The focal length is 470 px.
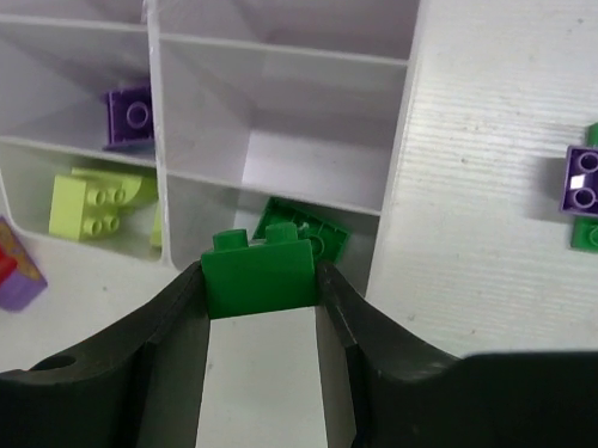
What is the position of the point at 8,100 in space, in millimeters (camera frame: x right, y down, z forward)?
(-143, -60, 223)

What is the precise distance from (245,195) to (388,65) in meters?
0.143

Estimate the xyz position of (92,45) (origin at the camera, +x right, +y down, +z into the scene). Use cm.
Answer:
(-9.4, -8.1, 20.8)

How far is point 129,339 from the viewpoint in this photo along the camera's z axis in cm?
8.5

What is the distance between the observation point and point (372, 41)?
25.2 cm

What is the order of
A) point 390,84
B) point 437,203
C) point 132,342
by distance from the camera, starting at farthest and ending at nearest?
point 437,203, point 390,84, point 132,342

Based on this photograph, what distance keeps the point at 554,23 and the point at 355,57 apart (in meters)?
0.150

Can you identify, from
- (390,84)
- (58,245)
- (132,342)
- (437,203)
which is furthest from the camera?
(58,245)

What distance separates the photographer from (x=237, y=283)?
0.135m

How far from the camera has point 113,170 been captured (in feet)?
0.865

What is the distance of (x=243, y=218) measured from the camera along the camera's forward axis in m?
0.283

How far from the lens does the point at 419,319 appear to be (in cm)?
26.5

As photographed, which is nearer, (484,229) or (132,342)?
(132,342)

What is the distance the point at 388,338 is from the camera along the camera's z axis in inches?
3.37

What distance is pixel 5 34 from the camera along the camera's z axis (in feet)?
0.677

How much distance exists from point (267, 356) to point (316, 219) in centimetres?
9.4

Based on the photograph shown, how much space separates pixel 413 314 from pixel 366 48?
0.492ft

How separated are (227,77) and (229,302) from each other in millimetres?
123

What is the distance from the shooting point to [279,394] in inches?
11.24

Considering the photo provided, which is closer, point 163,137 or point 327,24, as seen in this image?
point 163,137

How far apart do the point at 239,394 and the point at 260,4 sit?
22.4 cm

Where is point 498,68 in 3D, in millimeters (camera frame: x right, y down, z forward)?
(106, -83, 251)

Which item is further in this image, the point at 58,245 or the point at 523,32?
the point at 58,245
